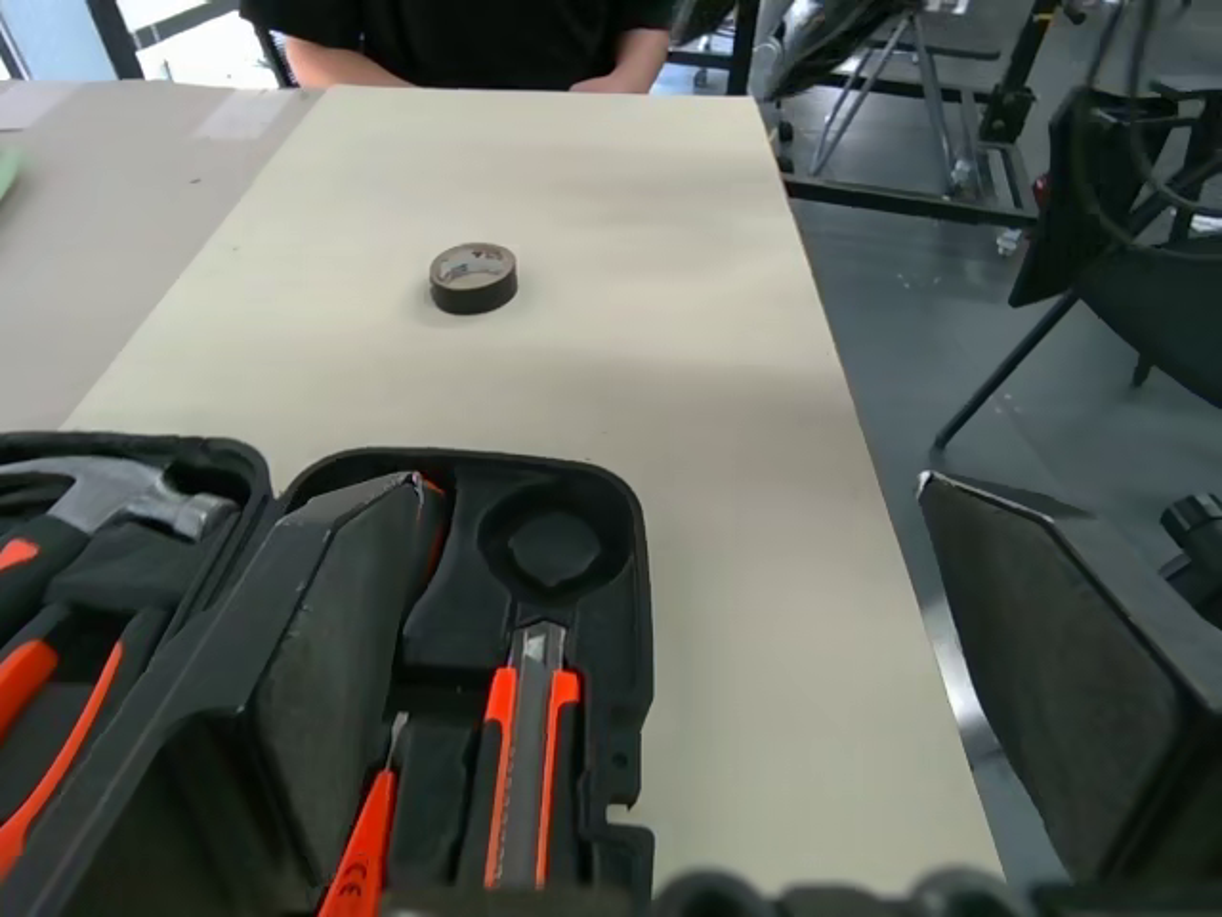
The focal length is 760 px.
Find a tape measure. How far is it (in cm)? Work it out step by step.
Position in the image: (472, 277)
Opposite edges: (430, 278), (516, 278)
Size in the image = 516 - 430 = 86 px
Actual size: about 4.9 cm
Distance from the camera = focal length * actual size / size in the image = 760 * 4.9 / 86 = 43.3 cm
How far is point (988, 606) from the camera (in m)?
0.087
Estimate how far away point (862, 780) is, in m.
0.245
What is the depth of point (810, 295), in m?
0.453
